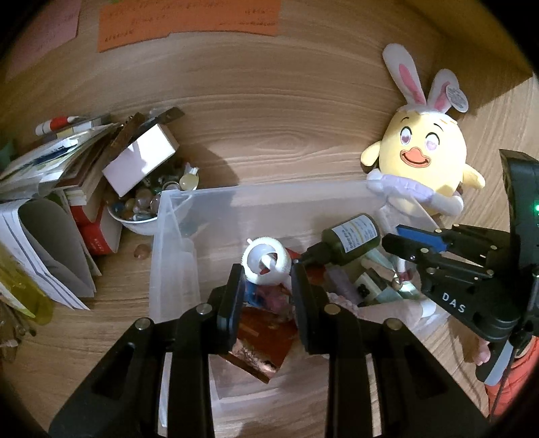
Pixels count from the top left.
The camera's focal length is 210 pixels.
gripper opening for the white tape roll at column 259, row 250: 40 mm
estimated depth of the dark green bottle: 182 mm
